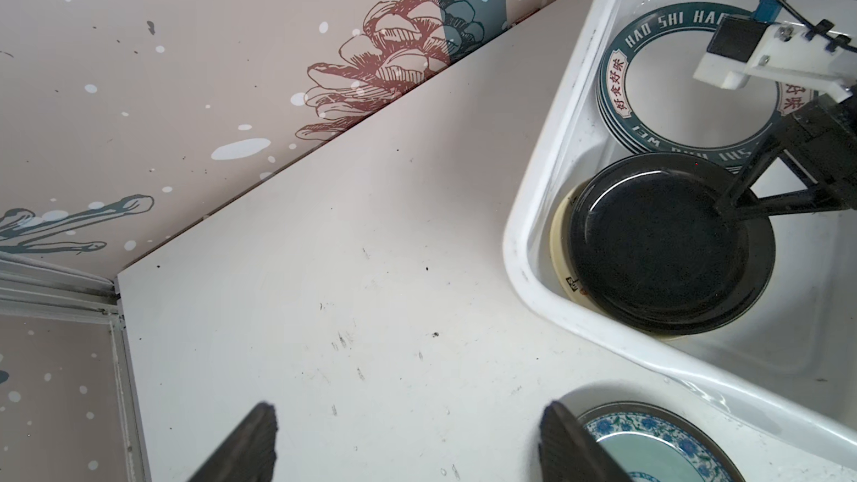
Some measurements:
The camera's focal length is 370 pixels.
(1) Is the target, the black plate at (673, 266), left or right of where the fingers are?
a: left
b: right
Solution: b
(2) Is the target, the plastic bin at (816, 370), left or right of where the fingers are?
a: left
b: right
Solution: b
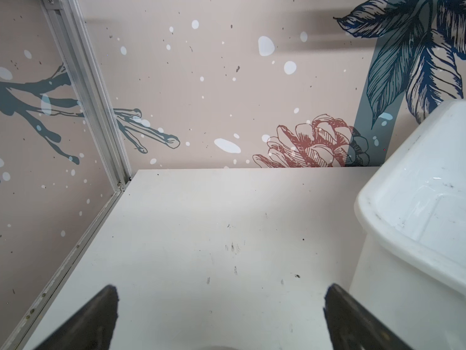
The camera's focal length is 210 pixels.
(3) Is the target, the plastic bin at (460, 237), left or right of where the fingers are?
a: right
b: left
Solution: a
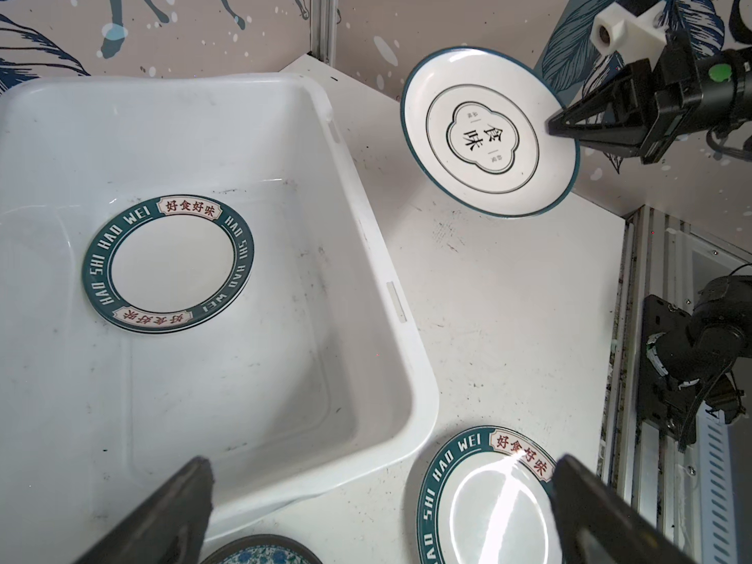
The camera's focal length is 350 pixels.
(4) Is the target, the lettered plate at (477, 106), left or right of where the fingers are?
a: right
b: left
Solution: a
